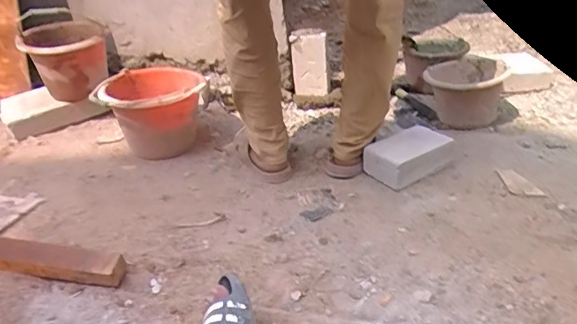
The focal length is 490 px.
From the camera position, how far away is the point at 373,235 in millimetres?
1061

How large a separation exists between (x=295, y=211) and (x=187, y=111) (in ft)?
1.526

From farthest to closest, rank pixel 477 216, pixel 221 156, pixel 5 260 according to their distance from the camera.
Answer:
pixel 221 156 → pixel 477 216 → pixel 5 260

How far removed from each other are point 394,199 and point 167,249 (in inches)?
21.34

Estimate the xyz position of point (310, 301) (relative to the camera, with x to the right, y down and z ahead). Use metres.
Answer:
(0.040, 0.255, 0.896)

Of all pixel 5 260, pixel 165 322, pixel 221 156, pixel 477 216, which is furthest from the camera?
pixel 221 156

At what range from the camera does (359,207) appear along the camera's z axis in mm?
1158

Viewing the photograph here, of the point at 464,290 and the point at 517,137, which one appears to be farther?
the point at 517,137

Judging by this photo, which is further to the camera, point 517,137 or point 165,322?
point 517,137

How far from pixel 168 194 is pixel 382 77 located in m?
0.597

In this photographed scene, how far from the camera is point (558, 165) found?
1280 mm

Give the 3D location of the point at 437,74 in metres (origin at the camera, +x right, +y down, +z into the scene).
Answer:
(0.479, -0.282, 1.571)

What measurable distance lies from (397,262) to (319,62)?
102.2 cm

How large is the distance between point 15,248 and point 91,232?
0.150 meters

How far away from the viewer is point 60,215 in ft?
3.764

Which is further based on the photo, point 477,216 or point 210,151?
point 210,151

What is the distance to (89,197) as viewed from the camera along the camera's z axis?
1239 millimetres

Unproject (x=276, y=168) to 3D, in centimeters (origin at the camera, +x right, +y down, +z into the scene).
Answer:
(-3.2, 1.7, 127.5)

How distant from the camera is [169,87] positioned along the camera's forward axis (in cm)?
150.6

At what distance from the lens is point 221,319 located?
2.396 feet

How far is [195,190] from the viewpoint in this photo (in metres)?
1.229

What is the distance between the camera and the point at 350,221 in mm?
1108

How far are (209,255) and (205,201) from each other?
0.658ft
